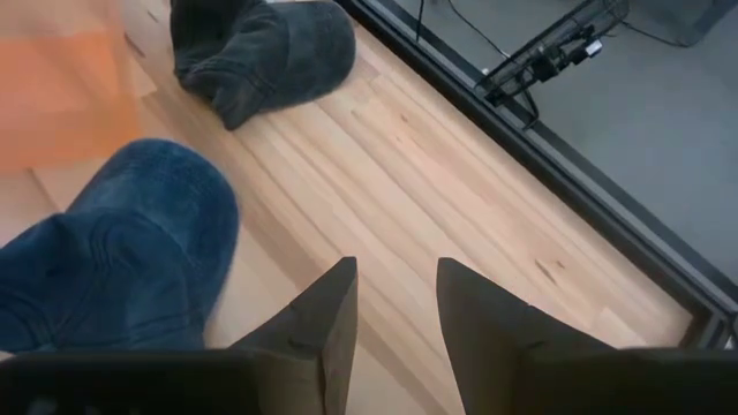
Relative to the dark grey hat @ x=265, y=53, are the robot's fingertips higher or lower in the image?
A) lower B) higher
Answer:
A
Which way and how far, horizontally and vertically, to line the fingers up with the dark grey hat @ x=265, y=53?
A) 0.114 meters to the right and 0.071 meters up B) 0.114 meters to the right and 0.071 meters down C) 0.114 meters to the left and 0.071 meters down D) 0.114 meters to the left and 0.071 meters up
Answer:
D
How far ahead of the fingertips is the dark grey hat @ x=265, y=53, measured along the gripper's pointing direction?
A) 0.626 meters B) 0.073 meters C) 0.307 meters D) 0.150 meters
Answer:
C
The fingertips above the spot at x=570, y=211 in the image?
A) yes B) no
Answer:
B
